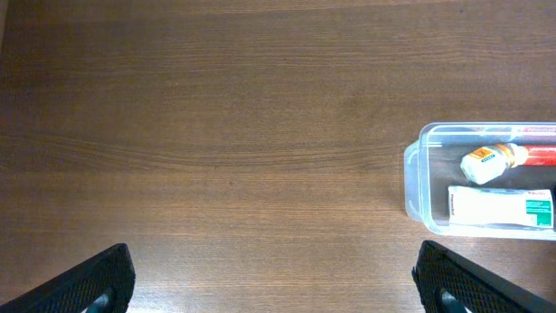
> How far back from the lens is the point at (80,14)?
Relative to the camera, the point at (80,14) sits at a depth of 54.1 centimeters.
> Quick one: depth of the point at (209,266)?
In this image, the depth of the point at (209,266) is roughly 45.1 centimeters.
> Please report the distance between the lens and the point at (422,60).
Measured from the camera, the point at (422,60) is 46.8 centimeters away.
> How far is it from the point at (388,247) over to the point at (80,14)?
The segment joining the point at (388,247) and the point at (80,14) has a length of 67.3 centimeters.
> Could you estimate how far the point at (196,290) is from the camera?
From the viewpoint of this photo, the point at (196,290) is 44.7 centimeters away.
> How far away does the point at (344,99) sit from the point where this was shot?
The point at (344,99) is at a depth of 47.0 centimeters.
